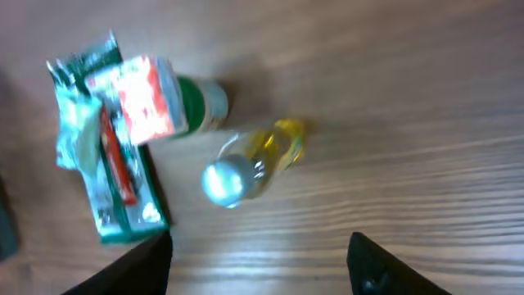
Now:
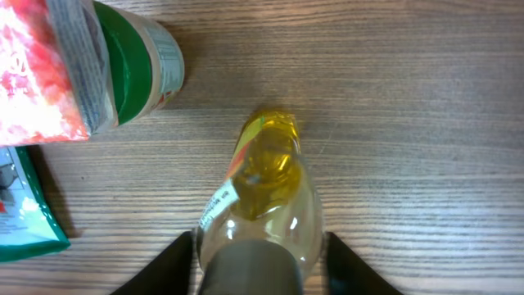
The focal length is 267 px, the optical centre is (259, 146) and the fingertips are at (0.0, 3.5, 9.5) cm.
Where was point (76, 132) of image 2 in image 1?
[169, 130]
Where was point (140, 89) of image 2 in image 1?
[198, 113]
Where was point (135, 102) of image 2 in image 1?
[196, 120]
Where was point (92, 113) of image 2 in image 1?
[175, 120]
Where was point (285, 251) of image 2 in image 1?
[246, 158]
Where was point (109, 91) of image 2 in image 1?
[183, 110]
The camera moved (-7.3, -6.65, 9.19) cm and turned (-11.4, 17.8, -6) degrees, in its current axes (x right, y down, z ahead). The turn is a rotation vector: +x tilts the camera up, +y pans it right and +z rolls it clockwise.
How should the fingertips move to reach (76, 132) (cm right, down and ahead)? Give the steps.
Same point in image 1: (169, 130)
Lens distortion: small
With the camera's turn undone = (169, 130) rotated by (11.4, -17.8, 6) degrees = (61, 50)
Parallax in y = 50 - 132 = -82 px
Pixels from centre = 50 - 146 = -96 px
Depth = (focal length · move down - pixels from centre · move ahead) / parallax = (267 · (-6.65) - (-96) · 9.19) / (-82) = (-1775.55 - (-882.24)) / (-82) = -893.31 / (-82) = 10.9 cm
Right of the camera = (x - centre x) · depth / focal length = (76 - 259) · 10.9 / 267 = -7.5 cm
Down from the camera = (y - centre y) · depth / focal length = (132 - 146) · 10.9 / 267 = -0.6 cm
Offset = (right, down, depth) - fingertips = (-7.5, -0.6, 10.9) - (0.0, 3.5, 9.5) = (-7.5, -4.1, 1.4) cm
Would the fingertips close on that exact spot? no
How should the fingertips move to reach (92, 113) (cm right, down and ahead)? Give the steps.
Same point in image 1: (175, 120)
Lens distortion: small
With the camera's turn undone = (175, 120) rotated by (11.4, -17.8, 6) degrees = (70, 39)
Parallax in y = 39 - 113 = -74 px
Pixels from centre = 39 - 146 = -107 px
Depth = (focal length · move down - pixels from centre · move ahead) / parallax = (267 · (-6.65) - (-107) · 9.19) / (-74) = (-1775.55 - (-983.33)) / (-74) = -792.22 / (-74) = 10.7 cm
Right of the camera = (x - centre x) · depth / focal length = (92 - 259) · 10.7 / 267 = -6.7 cm
Down from the camera = (y - centre y) · depth / focal length = (113 - 146) · 10.7 / 267 = -1.3 cm
Offset = (right, down, depth) - fingertips = (-6.7, -1.3, 10.7) - (0.0, 3.5, 9.5) = (-6.7, -4.8, 1.2) cm
Would the fingertips close on that exact spot? no
